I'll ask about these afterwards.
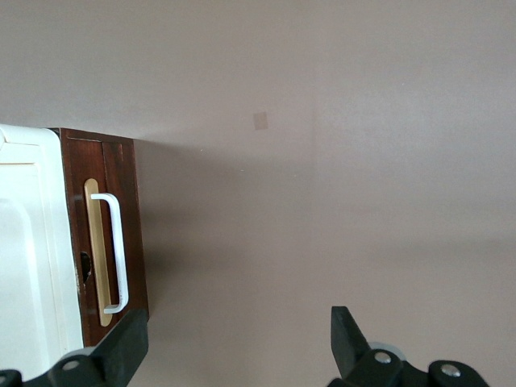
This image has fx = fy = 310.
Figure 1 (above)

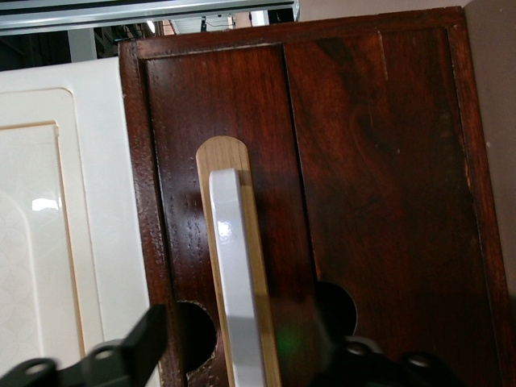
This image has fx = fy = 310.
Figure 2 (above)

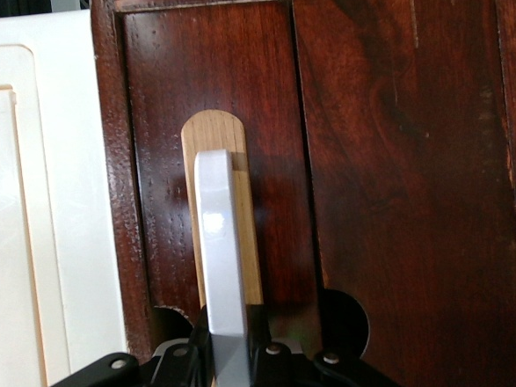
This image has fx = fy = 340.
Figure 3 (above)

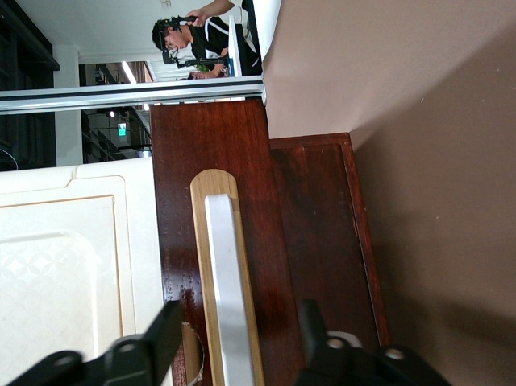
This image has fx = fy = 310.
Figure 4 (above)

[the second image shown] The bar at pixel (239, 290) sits 6 in from the camera.
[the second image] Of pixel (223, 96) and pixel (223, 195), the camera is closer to pixel (223, 195).
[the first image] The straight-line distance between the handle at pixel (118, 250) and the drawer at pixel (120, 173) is 5 in.
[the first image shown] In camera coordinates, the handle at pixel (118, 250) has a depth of 18 in.
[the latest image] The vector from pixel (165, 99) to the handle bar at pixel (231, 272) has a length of 27 in.
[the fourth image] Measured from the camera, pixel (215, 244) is 6 in away.
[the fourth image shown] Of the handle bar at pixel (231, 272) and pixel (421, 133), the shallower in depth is the handle bar at pixel (231, 272).
